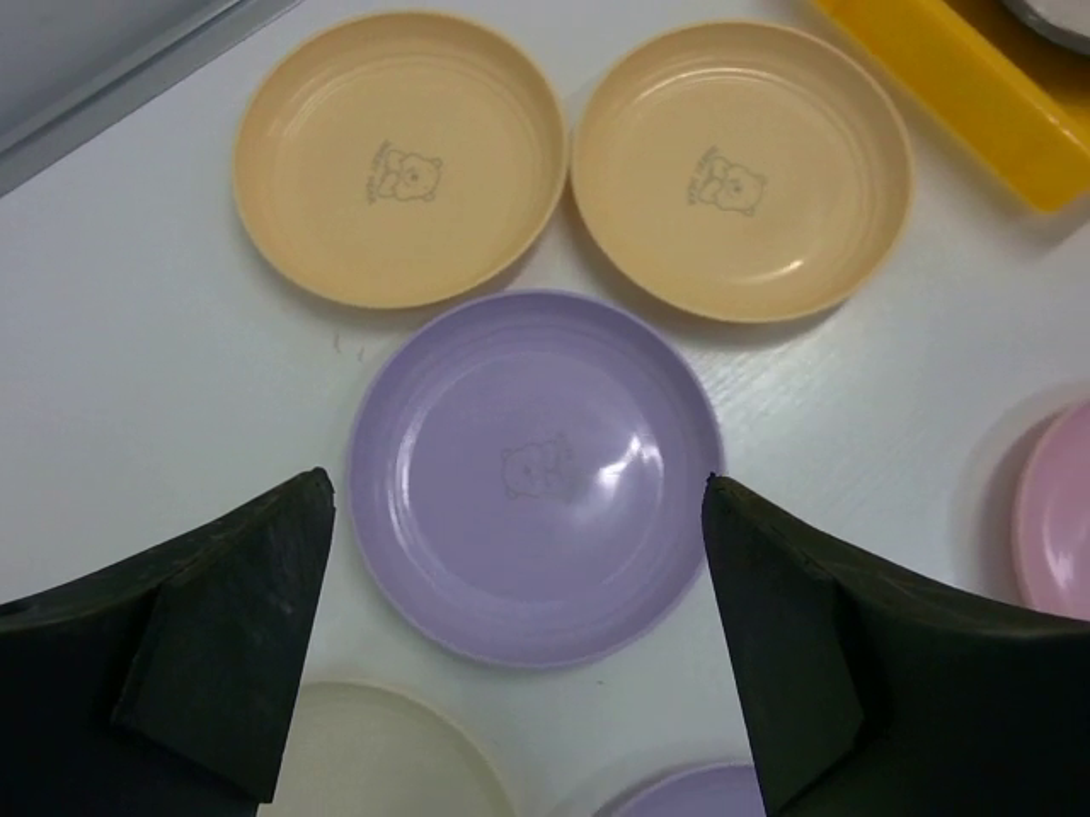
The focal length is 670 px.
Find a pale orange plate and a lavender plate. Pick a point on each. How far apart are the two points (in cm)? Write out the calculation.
Pale orange plate: at (402, 143), depth ≈ 41.5 cm
Lavender plate: at (535, 451), depth ≈ 37.1 cm
Gap in the image plane ≈ 20.7 cm
Depth gap = 41.5 - 37.1 = 4.4 cm
Straight-line distance = √(gap in the image plane² + depth gap²) = √(20.7² + 4.4²) = 21.2 cm
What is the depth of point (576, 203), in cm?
40.8
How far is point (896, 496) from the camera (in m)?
0.36
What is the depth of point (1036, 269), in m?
0.40
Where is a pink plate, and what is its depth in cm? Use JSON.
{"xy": [1053, 494], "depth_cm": 36.3}
